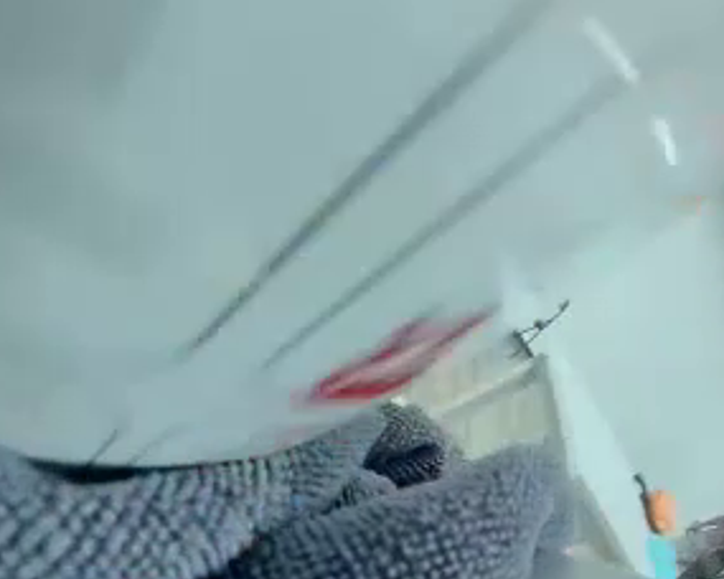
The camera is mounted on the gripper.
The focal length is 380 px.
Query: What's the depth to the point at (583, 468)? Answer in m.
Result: 0.628 m
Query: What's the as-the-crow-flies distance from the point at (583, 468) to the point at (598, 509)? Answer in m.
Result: 0.093 m
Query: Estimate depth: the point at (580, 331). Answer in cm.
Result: 402.3 cm
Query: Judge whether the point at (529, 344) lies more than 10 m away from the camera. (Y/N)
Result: N
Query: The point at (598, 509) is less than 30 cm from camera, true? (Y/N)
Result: N
